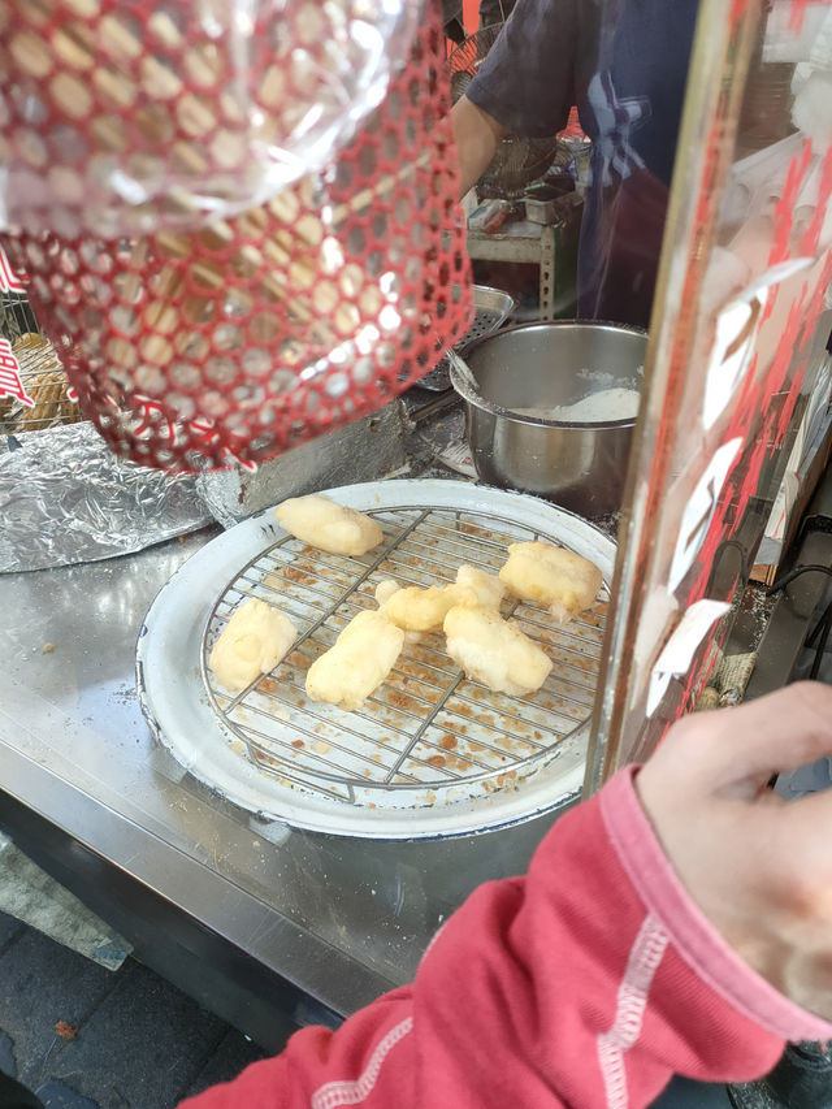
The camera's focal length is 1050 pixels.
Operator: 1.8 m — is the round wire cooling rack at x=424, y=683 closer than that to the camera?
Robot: yep
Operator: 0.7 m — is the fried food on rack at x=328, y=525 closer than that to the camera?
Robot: nope
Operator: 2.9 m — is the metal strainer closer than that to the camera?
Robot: yep
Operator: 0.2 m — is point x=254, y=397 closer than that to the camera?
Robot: nope
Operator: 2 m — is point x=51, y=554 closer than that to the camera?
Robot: yep
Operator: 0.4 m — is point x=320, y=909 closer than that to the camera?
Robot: nope
